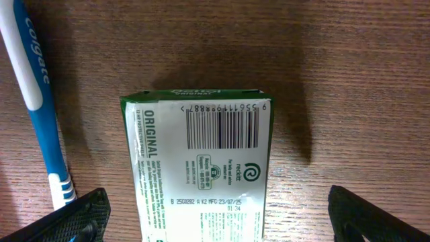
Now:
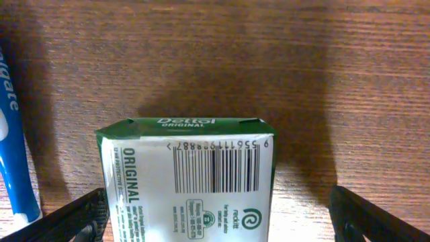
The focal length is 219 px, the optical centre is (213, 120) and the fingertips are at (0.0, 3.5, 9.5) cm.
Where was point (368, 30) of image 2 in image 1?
[358, 9]
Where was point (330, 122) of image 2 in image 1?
[322, 93]
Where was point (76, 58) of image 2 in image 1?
[98, 38]
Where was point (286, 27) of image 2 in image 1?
[284, 7]
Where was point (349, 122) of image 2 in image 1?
[340, 94]
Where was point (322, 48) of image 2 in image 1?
[316, 26]
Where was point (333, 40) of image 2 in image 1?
[326, 19]
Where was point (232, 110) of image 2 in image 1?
[235, 83]
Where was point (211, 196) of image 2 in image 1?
[218, 152]
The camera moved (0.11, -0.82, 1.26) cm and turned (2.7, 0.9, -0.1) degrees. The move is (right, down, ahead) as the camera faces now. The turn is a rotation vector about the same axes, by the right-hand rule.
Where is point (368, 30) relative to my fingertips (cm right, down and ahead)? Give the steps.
In image 1: (358, 9)
Lens distortion: small
Without the rotation = (358, 9) rotated by (-2.7, -0.9, 0.1) degrees = (350, 23)
Parallax in x = 350 - 368 = -18 px
Pixels from centre = 350 - 213 = 137 px
Depth = (focal length * move right - pixels from centre * move ahead) / parallax = (219 * 0.11 - 137 * 1.26) / (-18) = (24.09 - 172.62) / (-18) = -148.53 / (-18) = 8.3 cm
Right of the camera = (x - centre x) * depth / focal length = (368 - 213) * 8.3 / 219 = 5.9 cm
Down from the camera = (y - centre y) * depth / focal length = (30 - 120) * 8.3 / 219 = -3.4 cm
Offset = (right, down, depth) - fingertips = (5.9, -3.4, 8.3) - (0.0, 3.5, 9.5) = (5.9, -6.9, -1.2) cm
Between the fingers? no
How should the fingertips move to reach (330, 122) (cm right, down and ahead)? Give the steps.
In image 1: (322, 93)
Lens distortion: small
Without the rotation = (322, 93) rotated by (-2.7, -0.9, 0.1) degrees = (317, 104)
Parallax in y = 104 - 122 = -18 px
Pixels from centre = 104 - 120 = -16 px
Depth = (focal length * move down - pixels from centre * move ahead) / parallax = (219 * (-0.82) - (-16) * 1.26) / (-18) = (-179.58 - (-20.16)) / (-18) = -159.42 / (-18) = 8.9 cm
Right of the camera = (x - centre x) * depth / focal length = (330 - 213) * 8.9 / 219 = 4.8 cm
Down from the camera = (y - centre y) * depth / focal length = (122 - 120) * 8.9 / 219 = 0.1 cm
Offset = (right, down, depth) - fingertips = (4.8, 0.1, 8.9) - (0.0, 3.5, 9.5) = (4.8, -3.4, -0.6) cm
Between the fingers? no
